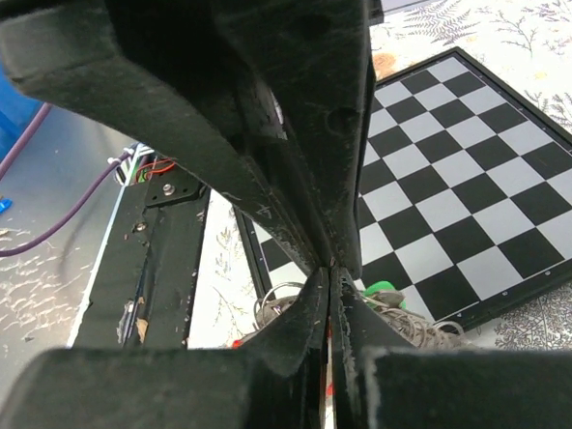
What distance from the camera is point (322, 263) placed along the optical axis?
144 mm

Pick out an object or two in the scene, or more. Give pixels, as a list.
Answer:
- grey strap [415,326]
- green key [384,290]

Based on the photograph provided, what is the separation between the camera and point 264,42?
7.1 cm

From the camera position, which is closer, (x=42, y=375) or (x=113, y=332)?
(x=42, y=375)

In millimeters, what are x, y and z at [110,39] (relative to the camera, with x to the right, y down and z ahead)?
(-27, -27, 69)

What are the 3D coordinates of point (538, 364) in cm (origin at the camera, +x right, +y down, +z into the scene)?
(2.0, 1.2, 3.0)

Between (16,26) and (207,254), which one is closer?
(16,26)

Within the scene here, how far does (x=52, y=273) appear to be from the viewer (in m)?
0.503

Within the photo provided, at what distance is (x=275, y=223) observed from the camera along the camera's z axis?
0.133 metres

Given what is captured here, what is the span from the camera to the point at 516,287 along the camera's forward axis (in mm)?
288

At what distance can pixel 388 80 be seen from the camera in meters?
0.493

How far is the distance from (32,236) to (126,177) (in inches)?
5.32

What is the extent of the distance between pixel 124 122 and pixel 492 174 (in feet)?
1.133

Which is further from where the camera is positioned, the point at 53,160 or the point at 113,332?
the point at 53,160

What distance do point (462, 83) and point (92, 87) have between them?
45.1cm

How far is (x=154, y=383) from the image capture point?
3.3 centimetres

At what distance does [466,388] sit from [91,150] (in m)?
0.695

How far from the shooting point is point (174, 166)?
54.7 cm
